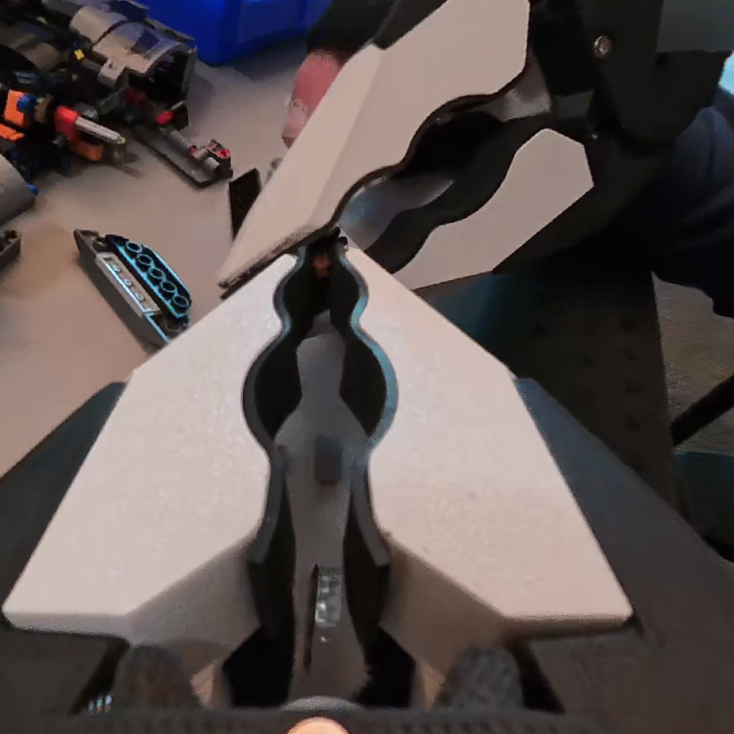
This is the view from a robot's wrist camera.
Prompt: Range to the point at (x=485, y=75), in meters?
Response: Roughly 0.154 m from the viewpoint.

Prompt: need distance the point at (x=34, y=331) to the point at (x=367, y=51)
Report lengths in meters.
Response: Looks like 0.150 m.

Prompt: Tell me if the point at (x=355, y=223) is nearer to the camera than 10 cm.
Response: No

